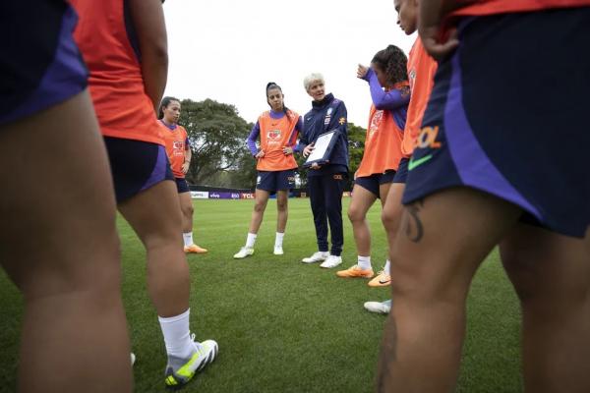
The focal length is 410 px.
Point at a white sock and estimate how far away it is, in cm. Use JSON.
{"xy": [177, 335], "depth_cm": 150.8}
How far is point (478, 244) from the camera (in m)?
0.965
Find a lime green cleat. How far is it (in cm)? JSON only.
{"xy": [190, 364], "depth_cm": 149.8}
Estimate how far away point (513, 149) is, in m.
0.930
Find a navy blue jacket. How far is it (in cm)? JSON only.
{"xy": [323, 125], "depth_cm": 343.4}
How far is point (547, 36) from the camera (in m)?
0.943
